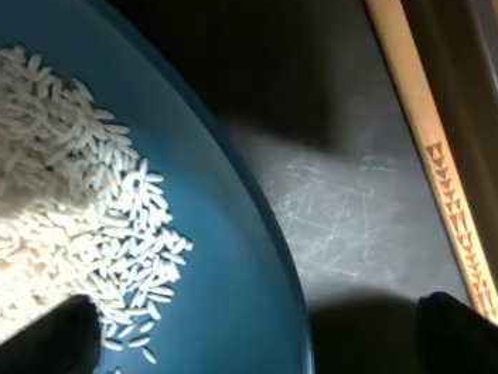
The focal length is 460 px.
forward TCP travel left to the brown tray at (365, 196) ... 42 millimetres
finger alignment to the brown tray at (365, 196) ... Right: 32 millimetres / up: 4 millimetres
